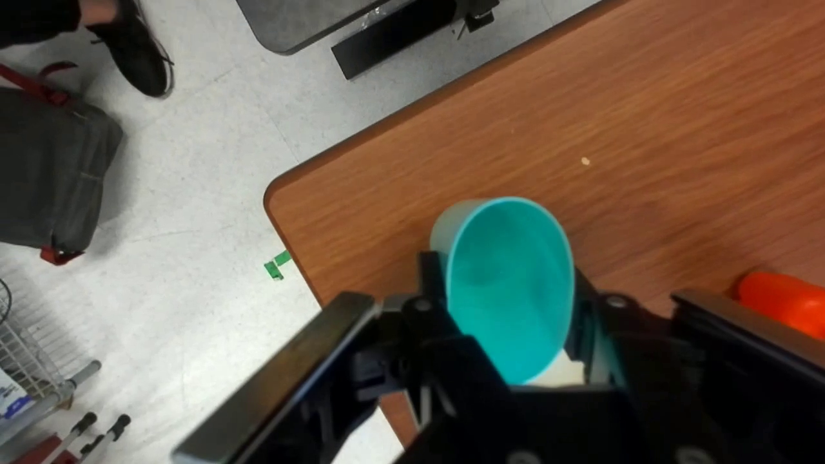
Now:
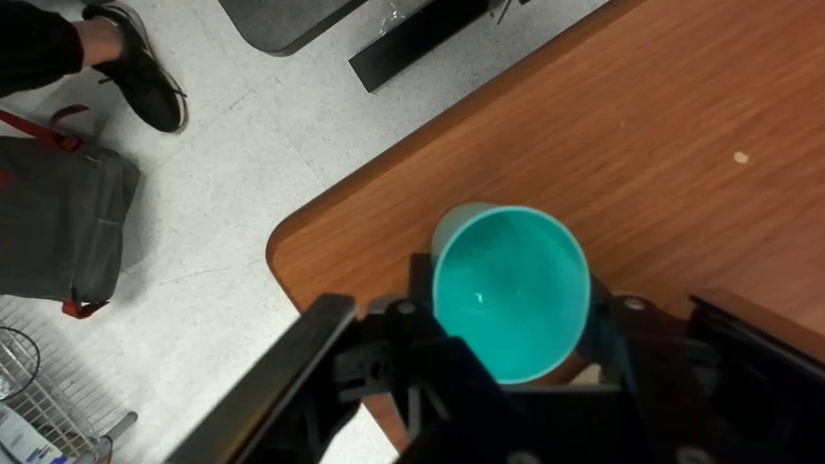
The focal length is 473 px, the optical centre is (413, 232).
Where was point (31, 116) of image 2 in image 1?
[19, 67]
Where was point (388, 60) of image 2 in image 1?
[367, 52]
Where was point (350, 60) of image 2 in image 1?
[333, 48]
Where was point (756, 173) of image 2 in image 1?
[595, 171]
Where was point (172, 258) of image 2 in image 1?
[147, 217]
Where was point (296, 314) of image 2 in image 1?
[263, 279]
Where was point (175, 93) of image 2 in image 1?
[163, 60]
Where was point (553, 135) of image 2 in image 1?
[468, 133]
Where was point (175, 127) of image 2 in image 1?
[161, 93]
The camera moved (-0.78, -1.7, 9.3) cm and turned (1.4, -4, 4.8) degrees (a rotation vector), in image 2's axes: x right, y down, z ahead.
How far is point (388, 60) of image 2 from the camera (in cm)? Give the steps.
Match in image 1: (367, 52)
Lens distortion: small
With the camera's turn undone = (367, 52) rotated by (-1.4, 4, -4.8) degrees = (386, 69)
Parallax in y = 69 − 60 = 9 px, too small to triangulate
Depth ≈ 86.8 cm
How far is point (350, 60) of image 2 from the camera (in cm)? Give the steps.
Match in image 1: (333, 48)
Lens distortion: small
With the camera's turn undone = (333, 48) rotated by (-1.4, 4, -4.8) degrees = (353, 69)
Parallax in y = 69 − 60 = 9 px, too small to triangulate
Depth ≈ 88.1 cm
